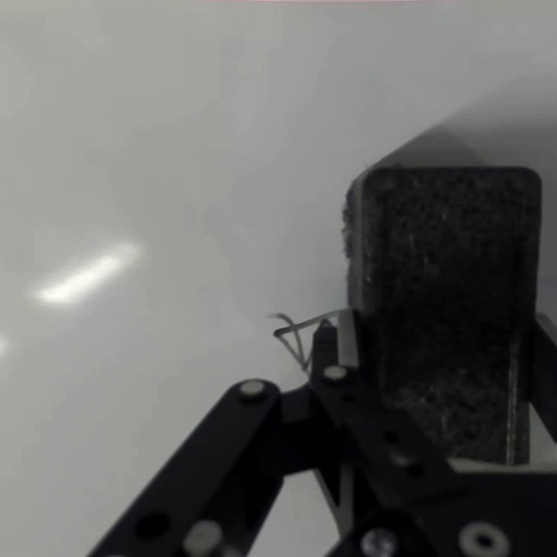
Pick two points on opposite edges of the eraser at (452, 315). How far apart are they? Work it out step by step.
Actual span: about 4.9 cm
Edges: (360, 315), (532, 316)
Span in pixels = sqrt((532 - 360)^2 + (316 - 315)^2) = 172 px
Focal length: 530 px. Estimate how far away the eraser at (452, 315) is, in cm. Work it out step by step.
Depth = focal length * actual span / span in pixels = 530 * 4.9 / 172 = 15.1 cm
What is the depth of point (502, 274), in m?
0.149
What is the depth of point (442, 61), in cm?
17.8
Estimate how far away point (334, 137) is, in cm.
18.4
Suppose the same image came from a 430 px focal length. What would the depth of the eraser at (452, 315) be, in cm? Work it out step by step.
Depth = focal length * actual span / span in pixels = 430 * 4.9 / 172 = 12.2 cm
